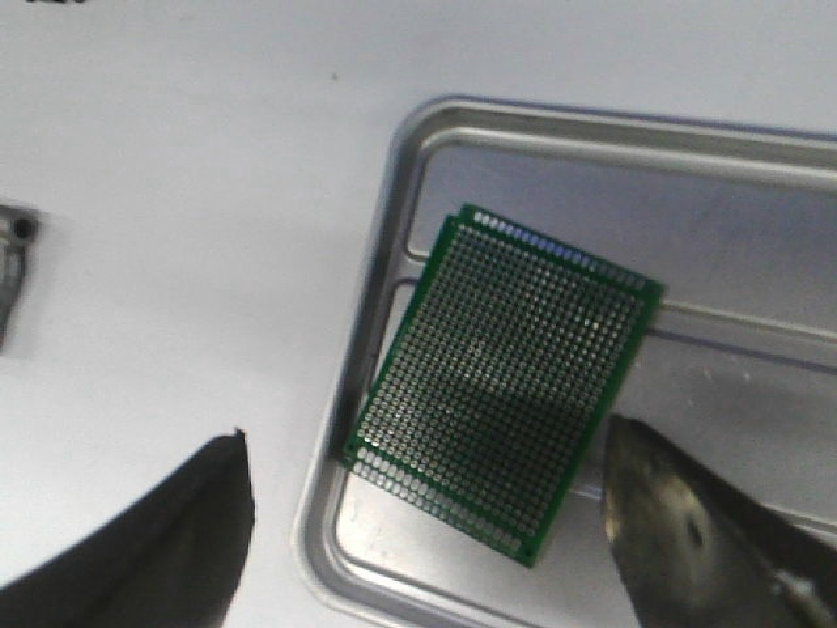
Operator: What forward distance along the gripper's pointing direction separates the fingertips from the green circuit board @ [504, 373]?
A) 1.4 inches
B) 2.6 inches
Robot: B)
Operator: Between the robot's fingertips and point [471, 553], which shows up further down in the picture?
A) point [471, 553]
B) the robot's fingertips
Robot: A)
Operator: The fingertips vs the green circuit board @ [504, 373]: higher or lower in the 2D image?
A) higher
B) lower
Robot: B)
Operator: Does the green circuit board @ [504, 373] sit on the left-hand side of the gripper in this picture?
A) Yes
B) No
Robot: B)
